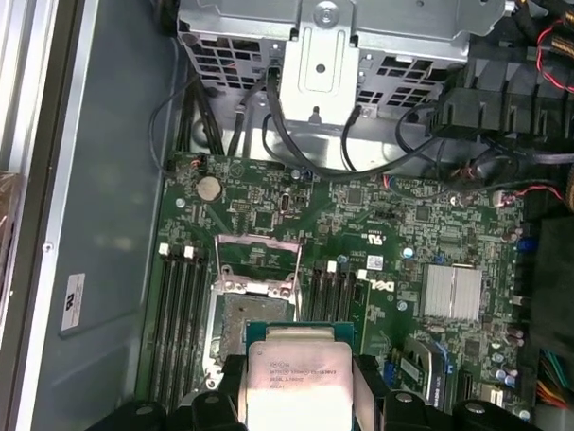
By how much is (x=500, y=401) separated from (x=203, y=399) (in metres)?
0.281

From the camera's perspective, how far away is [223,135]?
13.40 inches

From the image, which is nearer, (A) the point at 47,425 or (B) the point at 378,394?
(B) the point at 378,394

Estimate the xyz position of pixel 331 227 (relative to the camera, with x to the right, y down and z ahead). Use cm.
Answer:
(3.7, 1.0, 31.6)

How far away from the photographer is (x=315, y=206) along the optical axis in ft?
1.043

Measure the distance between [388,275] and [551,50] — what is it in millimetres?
189

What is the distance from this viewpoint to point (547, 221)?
0.285 m

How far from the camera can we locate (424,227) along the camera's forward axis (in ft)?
1.038

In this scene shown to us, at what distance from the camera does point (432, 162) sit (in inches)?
12.33

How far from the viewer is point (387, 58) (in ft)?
0.838

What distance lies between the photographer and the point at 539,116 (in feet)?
0.815

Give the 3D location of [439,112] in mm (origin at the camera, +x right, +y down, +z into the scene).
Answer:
(104, -70, 258)

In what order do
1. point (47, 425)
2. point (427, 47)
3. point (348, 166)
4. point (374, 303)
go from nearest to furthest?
point (47, 425) < point (427, 47) < point (374, 303) < point (348, 166)

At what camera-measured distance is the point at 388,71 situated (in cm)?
27.2

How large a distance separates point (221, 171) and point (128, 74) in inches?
4.38

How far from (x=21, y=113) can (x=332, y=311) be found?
1.111 ft

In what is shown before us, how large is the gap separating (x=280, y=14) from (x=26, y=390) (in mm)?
252

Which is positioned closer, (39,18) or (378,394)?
(378,394)

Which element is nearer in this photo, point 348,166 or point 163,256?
point 163,256

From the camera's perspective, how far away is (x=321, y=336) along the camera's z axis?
0.160 metres

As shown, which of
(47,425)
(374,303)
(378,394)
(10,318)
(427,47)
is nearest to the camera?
(378,394)

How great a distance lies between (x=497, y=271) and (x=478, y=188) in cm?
7.0

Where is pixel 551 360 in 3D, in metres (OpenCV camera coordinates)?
(0.198, 0.108, 0.279)
